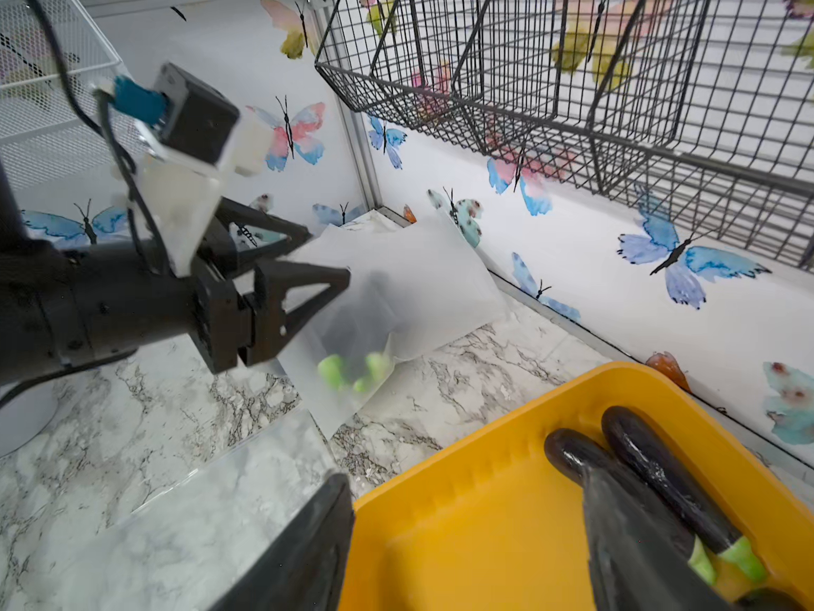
**Question:** To drop the dark eggplant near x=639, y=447 out of the shot soonest, which way should the camera pan, left or right?
**Answer:** left

**Question:** Which way should the gripper move sideways to bump into the dark eggplant, left or right, from the camera's view?
**Answer:** right

